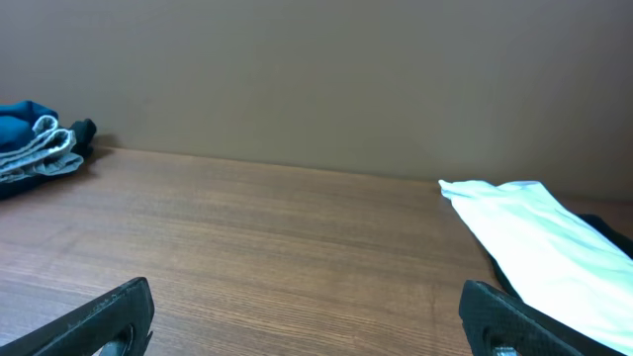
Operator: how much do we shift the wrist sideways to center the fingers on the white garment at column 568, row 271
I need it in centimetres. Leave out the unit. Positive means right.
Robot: +29.1
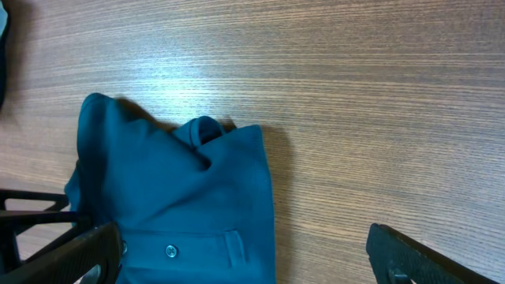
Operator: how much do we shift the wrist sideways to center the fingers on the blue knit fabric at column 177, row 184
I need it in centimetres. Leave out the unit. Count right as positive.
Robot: -6.7
